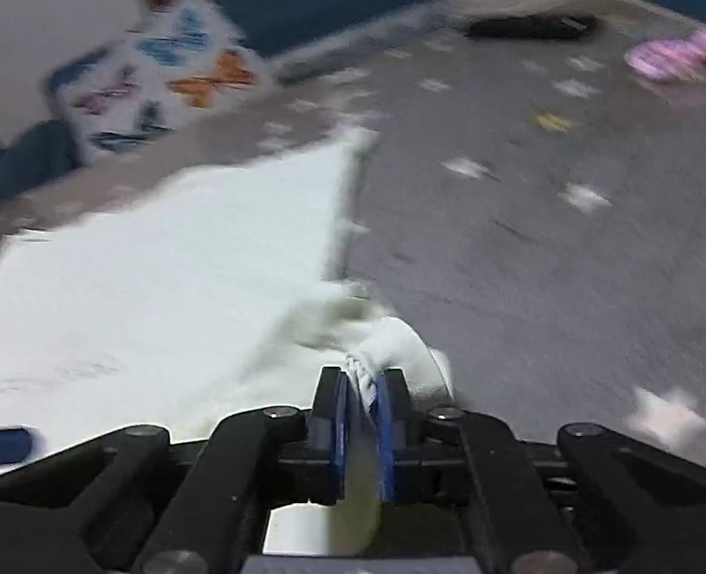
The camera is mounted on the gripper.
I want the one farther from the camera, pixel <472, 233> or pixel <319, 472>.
pixel <472, 233>
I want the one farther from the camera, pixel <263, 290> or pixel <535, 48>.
pixel <535, 48>
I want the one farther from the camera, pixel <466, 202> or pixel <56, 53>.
pixel <56, 53>
